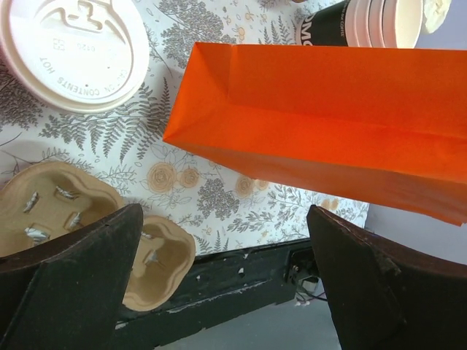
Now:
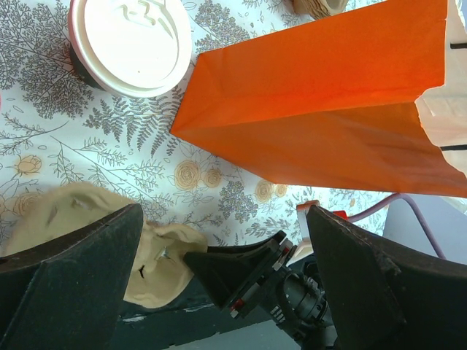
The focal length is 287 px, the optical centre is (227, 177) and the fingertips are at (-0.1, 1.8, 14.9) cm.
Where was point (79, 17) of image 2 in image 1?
[3, 27]
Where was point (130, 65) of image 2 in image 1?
[76, 79]
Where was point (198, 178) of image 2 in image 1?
[174, 179]
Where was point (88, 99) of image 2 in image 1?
[42, 106]
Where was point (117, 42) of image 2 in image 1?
[57, 54]
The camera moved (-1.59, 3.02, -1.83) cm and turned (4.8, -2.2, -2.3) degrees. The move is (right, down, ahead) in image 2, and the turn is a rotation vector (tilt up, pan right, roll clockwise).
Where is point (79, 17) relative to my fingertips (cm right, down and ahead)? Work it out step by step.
In image 1: (3, 27)
Lens distortion: small
Without the rotation = (3, 27) rotated by (-4.8, 2.2, 2.3) degrees = (34, 52)
Shift in x = 34 - 79 = -45 px
Pixels from centre = 34 - 227 = -193 px
Depth = (focal length * move right - pixels from centre * move ahead) / shift = (287 * (-1.59) - (-193) * (-1.83)) / (-45) = (-456.33 - 353.19) / (-45) = -809.52 / (-45) = 18.0 cm
Right of the camera ≈ -9.5 cm
Down from the camera ≈ -10.2 cm
Offset = (right, down, depth) - fingertips = (-9.5, -10.2, 18.0) - (-0.1, 1.8, 14.9) = (-9.4, -12.0, 3.1) cm
Between the fingers? no
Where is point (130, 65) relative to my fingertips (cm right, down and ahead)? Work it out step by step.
In image 1: (76, 79)
Lens distortion: small
Without the rotation = (76, 79) rotated by (-4.8, 2.2, 2.3) degrees = (97, 101)
Shift in y = 101 - 65 = 36 px
Pixels from centre = 101 - 177 = -76 px
Depth = (focal length * move down - pixels from centre * move ahead) / shift = (287 * 3.02 - (-76) * (-1.83)) / 36 = (866.74 - 139.08) / 36 = 727.66 / 36 = 20.2 cm
Right of the camera = (x - centre x) * depth / focal length = (130 - 227) * 20.2 / 287 = -6.8 cm
Down from the camera = (y - centre y) * depth / focal length = (65 - 177) * 20.2 / 287 = -7.9 cm
Offset = (right, down, depth) - fingertips = (-6.8, -7.9, 20.2) - (-0.1, 1.8, 14.9) = (-6.7, -9.7, 5.3) cm
Between the fingers? no
